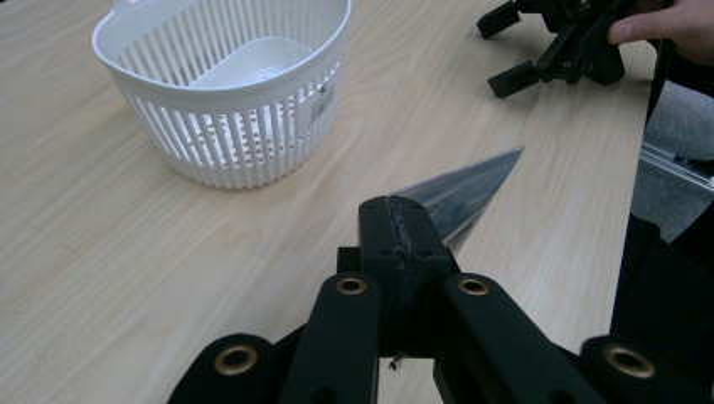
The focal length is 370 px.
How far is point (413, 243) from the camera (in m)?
0.088
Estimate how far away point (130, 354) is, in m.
0.205
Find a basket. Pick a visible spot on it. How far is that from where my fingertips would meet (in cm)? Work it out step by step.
Where the fingertips would meet: at (388, 226), depth ≈ 11.4 cm
Basket: at (224, 66), depth ≈ 30.0 cm
Ahead = object depth - fingertip depth = 30.0 - 11.4 = 18.6 cm
Right of the fingertips ≈ -11.9 cm
Down from the fingertips ≈ -11.9 cm
Straight-line distance = √(ahead² + right² + down²) = √(18.6² + (-11.9)² + (-11.9)²) = 25.1 cm
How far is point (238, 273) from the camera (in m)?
0.237
